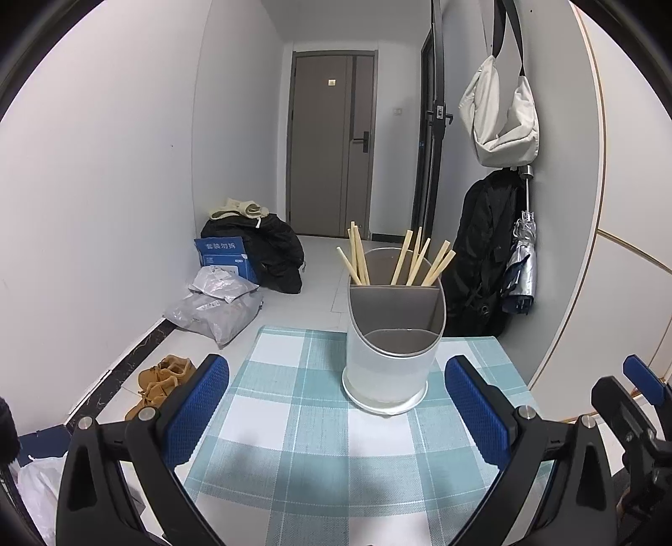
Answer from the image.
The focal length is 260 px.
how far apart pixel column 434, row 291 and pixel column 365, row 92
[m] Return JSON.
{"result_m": 2.523}
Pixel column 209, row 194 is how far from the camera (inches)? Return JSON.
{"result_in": 51.1}
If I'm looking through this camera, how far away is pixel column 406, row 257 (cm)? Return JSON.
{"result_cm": 31.3}
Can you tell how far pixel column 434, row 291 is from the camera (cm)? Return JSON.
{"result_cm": 28.7}
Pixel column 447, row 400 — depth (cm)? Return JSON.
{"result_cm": 30.8}
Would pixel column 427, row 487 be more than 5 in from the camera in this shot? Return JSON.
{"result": true}
